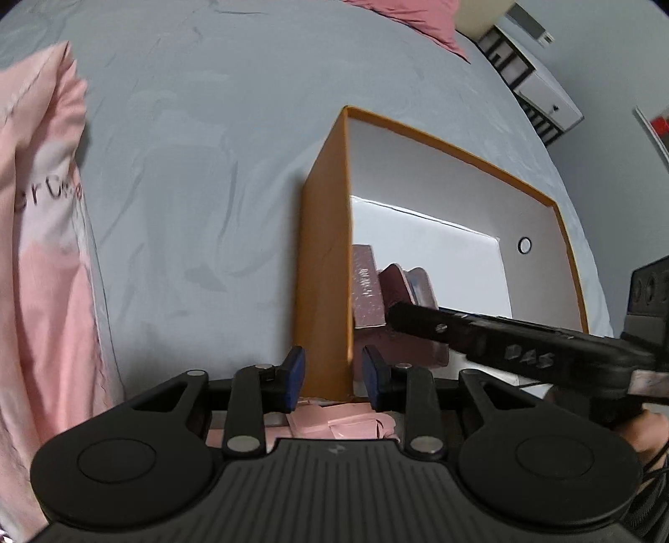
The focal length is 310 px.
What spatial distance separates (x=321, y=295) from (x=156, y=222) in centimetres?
15.4

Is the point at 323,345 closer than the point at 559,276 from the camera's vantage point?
Yes

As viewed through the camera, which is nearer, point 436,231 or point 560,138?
point 436,231

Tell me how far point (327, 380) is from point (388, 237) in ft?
0.611

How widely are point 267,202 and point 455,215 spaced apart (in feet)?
0.709

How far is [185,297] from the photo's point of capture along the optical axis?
221mm

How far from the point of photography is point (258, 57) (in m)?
0.345

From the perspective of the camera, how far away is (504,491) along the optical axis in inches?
1.63

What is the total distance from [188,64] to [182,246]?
0.260 m

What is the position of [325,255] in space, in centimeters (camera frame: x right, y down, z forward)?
(-0.6, -1.7, 20.6)

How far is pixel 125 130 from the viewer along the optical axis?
0.767 feet

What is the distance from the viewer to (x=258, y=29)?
37.2cm

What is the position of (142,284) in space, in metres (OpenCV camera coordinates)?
(-0.148, 0.003, 0.208)

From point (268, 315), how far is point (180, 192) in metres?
0.134

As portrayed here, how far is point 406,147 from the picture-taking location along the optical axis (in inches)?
9.84

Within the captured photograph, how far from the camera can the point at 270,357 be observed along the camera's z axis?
0.233 meters

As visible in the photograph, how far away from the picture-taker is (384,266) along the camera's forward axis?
299 mm

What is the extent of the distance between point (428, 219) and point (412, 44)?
567 millimetres

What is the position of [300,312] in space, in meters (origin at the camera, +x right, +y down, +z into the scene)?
(-0.026, 0.025, 0.238)

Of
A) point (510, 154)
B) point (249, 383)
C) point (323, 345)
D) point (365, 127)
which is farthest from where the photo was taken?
point (510, 154)

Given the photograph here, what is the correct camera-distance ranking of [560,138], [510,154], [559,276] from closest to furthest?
1. [559,276]
2. [510,154]
3. [560,138]

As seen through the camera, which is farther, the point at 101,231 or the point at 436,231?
the point at 436,231

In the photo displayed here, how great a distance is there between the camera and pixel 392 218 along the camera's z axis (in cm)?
32.1
